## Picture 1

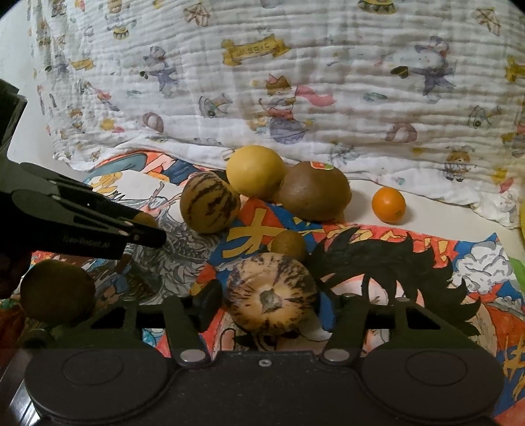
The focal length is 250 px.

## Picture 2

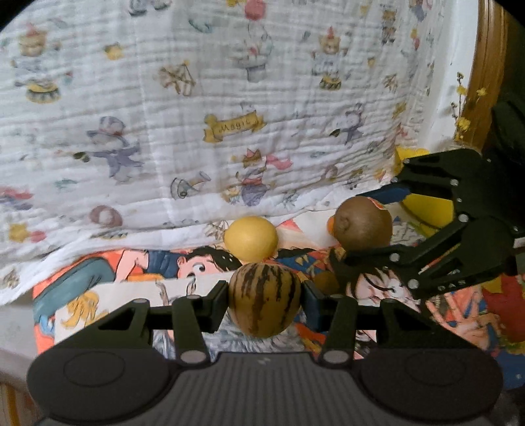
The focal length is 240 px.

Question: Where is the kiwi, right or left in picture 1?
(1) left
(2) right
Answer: (1)

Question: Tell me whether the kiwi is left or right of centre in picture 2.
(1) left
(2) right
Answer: (2)

